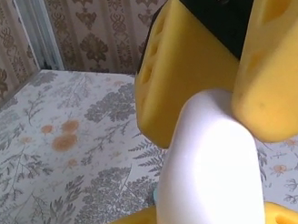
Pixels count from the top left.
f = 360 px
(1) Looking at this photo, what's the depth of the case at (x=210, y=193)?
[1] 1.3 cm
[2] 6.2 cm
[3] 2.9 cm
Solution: 2
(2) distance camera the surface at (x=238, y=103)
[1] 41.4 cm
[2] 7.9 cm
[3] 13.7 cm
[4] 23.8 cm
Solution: 2
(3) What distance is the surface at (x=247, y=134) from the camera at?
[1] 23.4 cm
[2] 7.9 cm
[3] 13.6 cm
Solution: 2
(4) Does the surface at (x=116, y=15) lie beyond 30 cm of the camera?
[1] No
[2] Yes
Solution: 2
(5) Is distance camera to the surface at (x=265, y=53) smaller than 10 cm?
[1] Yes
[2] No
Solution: 1
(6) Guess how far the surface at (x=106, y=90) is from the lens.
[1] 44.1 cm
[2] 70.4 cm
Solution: 2
